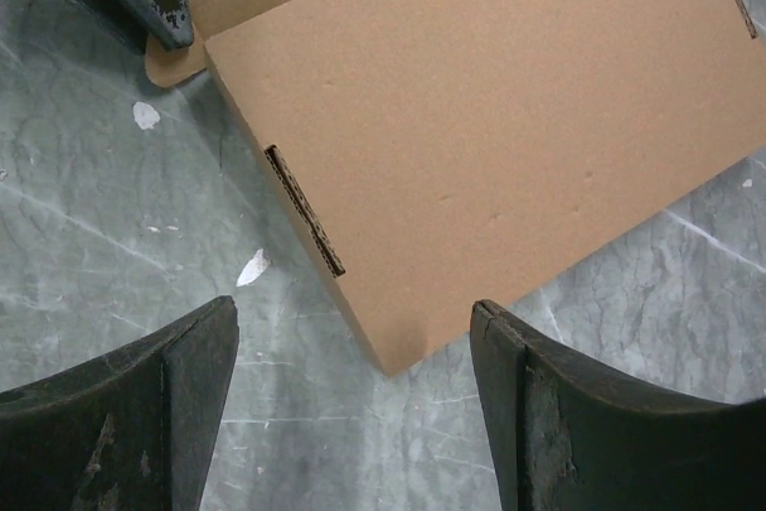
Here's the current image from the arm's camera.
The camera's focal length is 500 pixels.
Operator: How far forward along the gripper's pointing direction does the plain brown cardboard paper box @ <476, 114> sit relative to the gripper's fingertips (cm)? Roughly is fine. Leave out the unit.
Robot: 7
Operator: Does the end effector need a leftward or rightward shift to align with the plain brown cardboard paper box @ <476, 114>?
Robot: right
